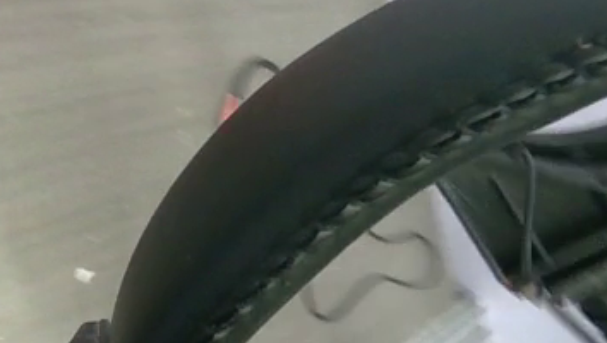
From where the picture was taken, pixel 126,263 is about 53.8 centimetres away.
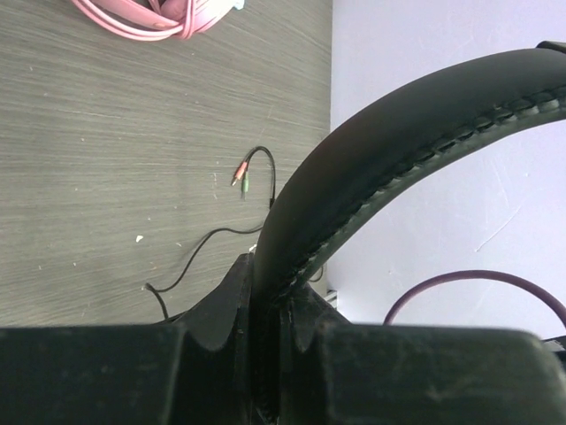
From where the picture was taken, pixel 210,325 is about 7.8 centimetres away.
